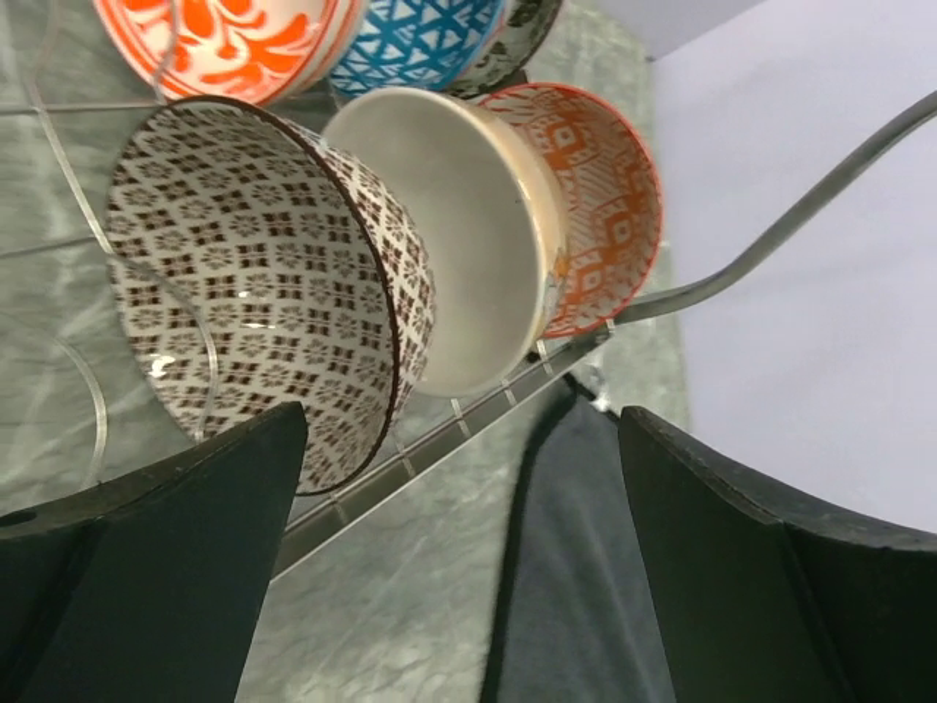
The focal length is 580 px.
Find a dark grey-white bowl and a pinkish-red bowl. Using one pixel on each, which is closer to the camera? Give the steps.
Dark grey-white bowl: at (520, 30), depth: about 25.0 cm
Pinkish-red bowl: at (600, 205), depth: about 29.0 cm
Compare the depths: 25.0 < 29.0
Closer to the camera: dark grey-white bowl
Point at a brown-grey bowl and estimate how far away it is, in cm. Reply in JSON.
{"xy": [265, 280], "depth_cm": 21.4}
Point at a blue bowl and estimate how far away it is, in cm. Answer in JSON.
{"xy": [412, 50], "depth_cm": 27.9}
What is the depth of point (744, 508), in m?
0.082
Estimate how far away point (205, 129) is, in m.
0.164
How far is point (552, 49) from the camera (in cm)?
47.6
